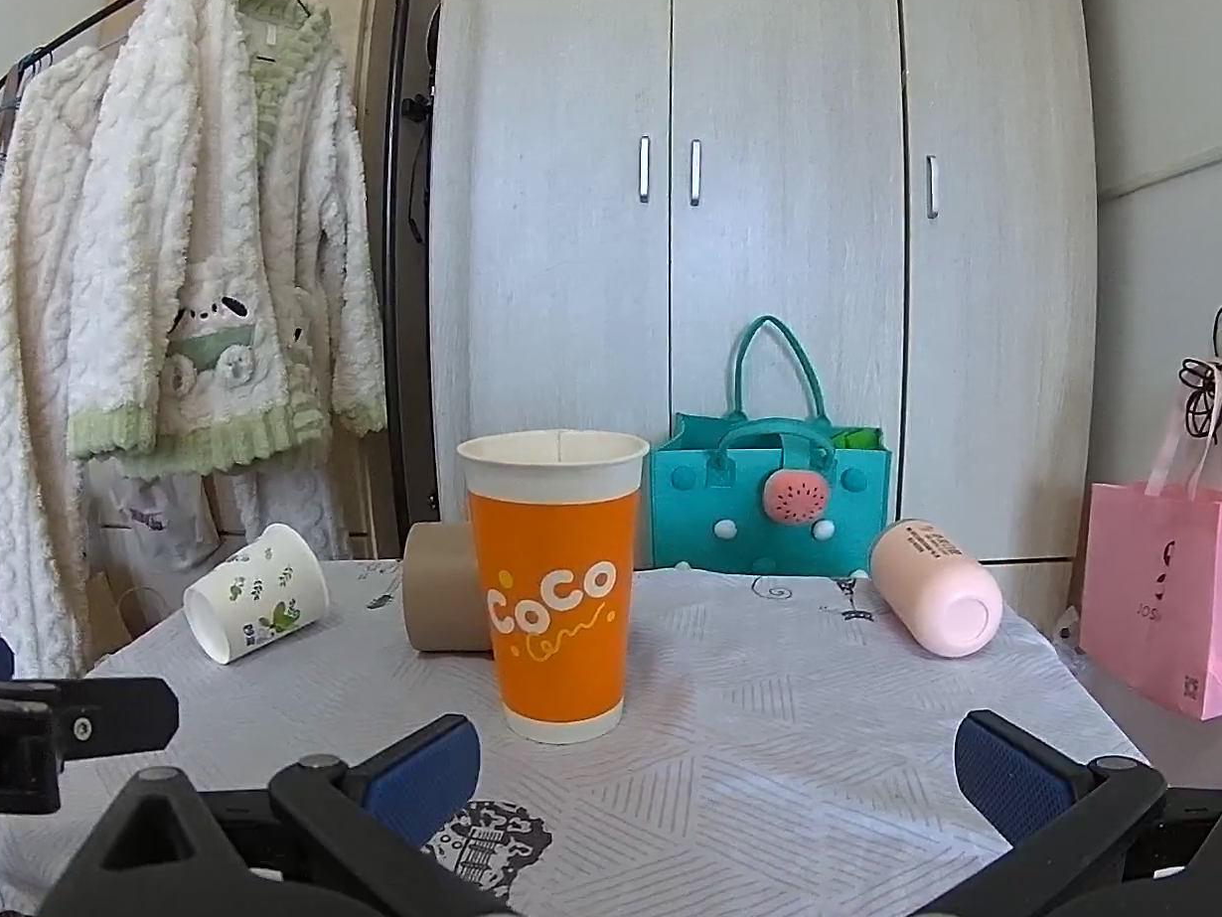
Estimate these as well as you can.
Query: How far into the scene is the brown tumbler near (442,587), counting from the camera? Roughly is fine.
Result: 0.38 metres.
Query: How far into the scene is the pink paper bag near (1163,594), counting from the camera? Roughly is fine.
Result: 0.80 metres.
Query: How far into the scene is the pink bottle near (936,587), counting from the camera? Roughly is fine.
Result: 0.41 metres.
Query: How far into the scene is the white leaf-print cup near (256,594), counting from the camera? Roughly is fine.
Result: 0.38 metres.
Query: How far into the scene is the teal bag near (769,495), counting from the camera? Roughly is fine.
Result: 0.86 metres.
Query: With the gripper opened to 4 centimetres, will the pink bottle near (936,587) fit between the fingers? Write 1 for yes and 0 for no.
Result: 0
